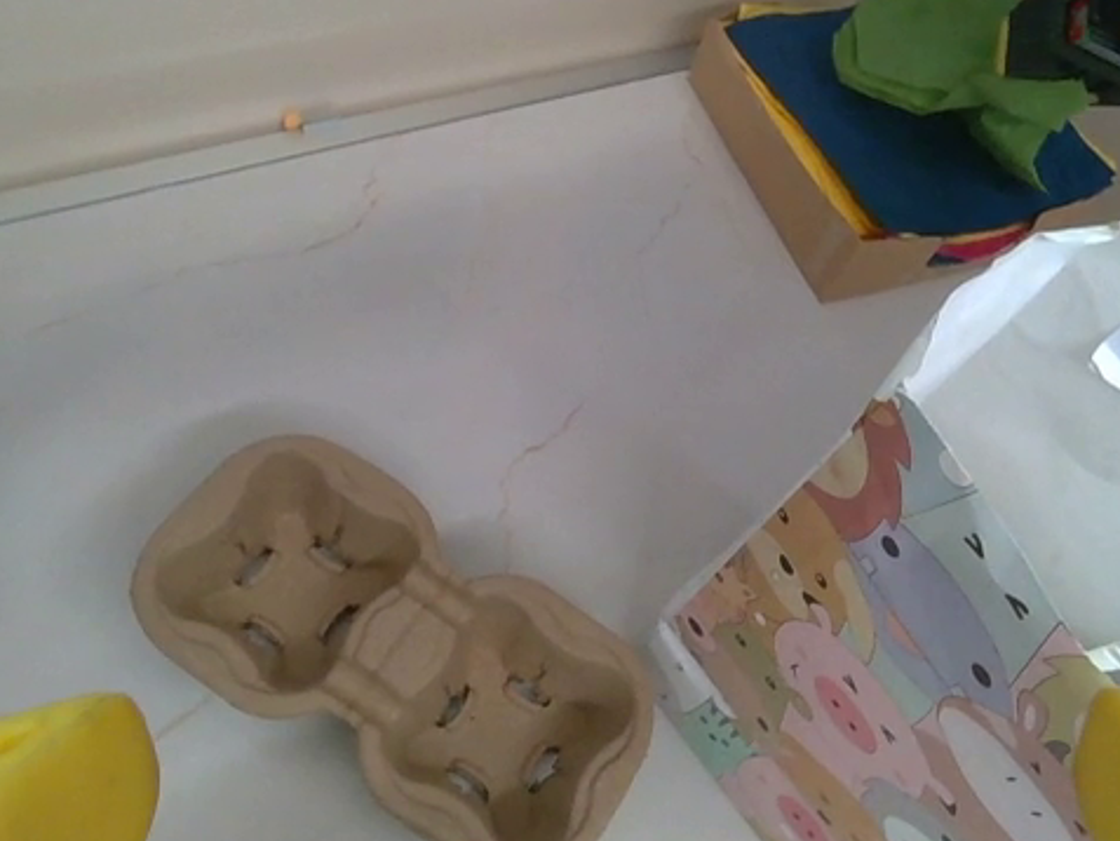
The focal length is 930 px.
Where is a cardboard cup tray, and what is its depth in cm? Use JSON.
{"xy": [397, 656], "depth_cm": 36.4}
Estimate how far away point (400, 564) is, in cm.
40.4
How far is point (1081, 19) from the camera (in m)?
0.414
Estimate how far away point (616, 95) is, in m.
0.639
